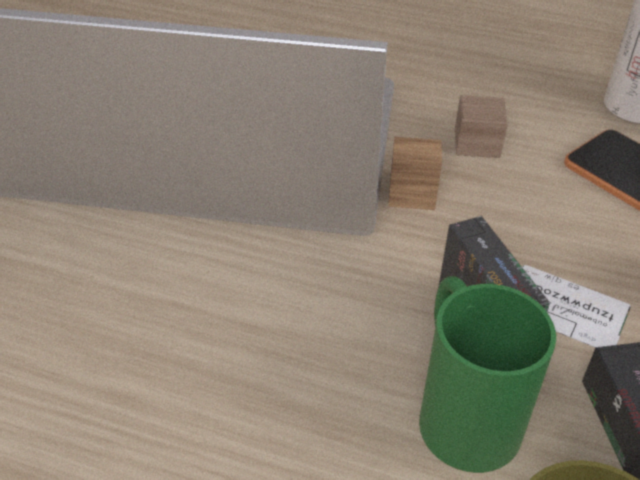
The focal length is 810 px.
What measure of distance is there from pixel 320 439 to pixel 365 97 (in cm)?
22.5

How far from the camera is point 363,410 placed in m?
0.55

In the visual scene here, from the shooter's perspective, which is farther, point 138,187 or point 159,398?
point 138,187

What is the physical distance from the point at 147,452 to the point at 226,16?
56.2 centimetres

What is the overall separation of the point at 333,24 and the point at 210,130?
1.272 feet

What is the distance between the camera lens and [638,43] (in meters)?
0.74

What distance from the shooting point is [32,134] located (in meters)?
0.61

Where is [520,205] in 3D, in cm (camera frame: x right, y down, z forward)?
(17.3, -3.0, 70.2)

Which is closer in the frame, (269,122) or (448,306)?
(448,306)

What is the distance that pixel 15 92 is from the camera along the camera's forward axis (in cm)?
57.5

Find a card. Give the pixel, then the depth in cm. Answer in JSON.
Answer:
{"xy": [581, 310], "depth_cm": 61.6}

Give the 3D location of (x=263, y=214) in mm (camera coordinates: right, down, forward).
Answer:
(-46, -21, 664)

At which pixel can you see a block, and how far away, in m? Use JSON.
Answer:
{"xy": [415, 173], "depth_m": 0.670}

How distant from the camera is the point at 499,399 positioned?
461mm

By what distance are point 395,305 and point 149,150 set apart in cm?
21.9

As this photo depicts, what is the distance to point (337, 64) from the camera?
50.6 cm

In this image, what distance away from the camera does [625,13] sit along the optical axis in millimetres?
947

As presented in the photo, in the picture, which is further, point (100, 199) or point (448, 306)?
point (100, 199)

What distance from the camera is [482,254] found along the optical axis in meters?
0.55
